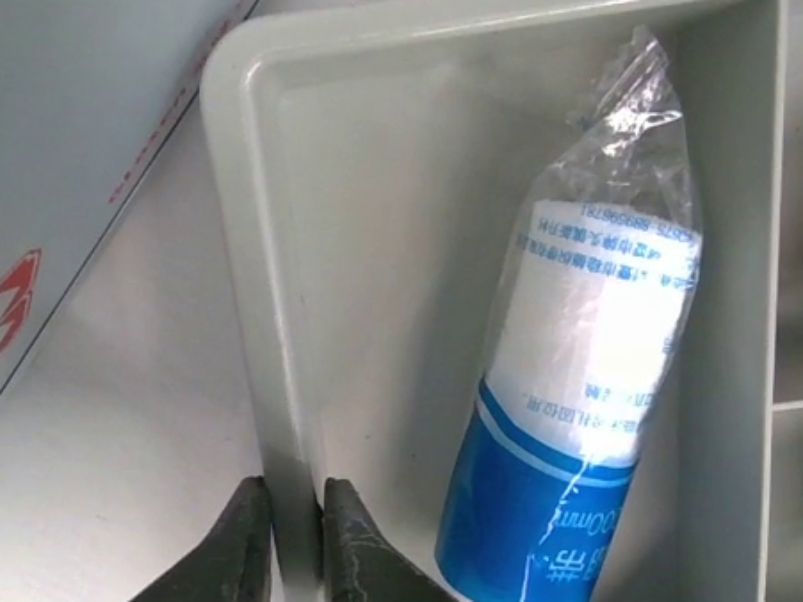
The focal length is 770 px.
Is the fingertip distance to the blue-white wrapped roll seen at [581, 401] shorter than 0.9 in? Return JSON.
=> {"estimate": false}
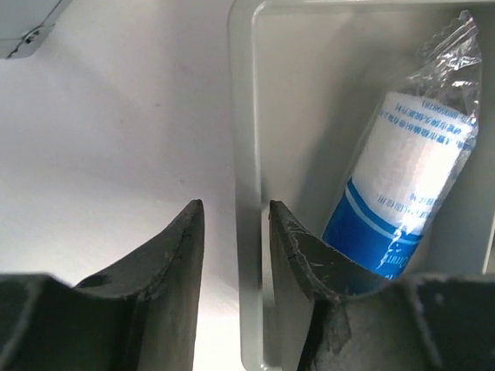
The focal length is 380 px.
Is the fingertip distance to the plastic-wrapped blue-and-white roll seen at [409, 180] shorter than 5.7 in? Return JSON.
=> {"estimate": true}
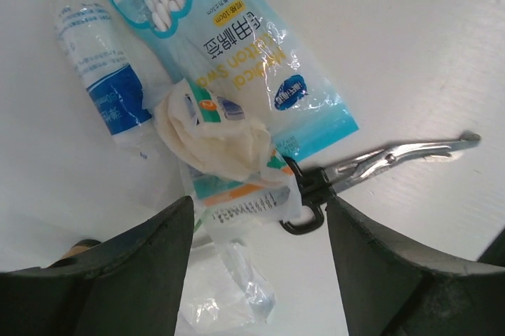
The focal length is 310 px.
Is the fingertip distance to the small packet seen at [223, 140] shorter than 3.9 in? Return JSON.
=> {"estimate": true}
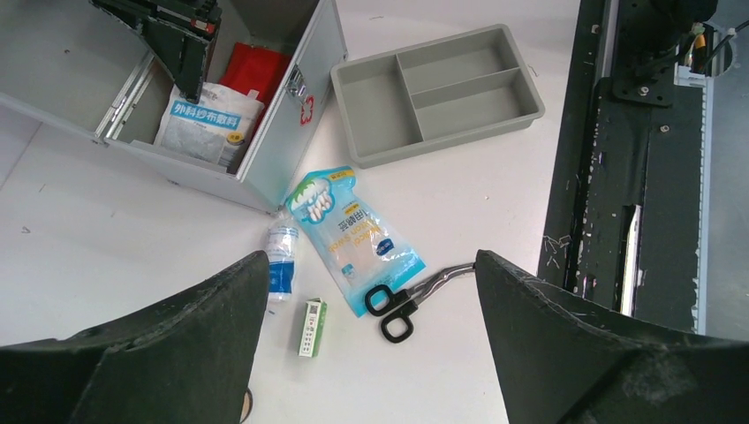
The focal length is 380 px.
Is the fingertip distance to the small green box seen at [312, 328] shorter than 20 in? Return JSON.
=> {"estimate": true}
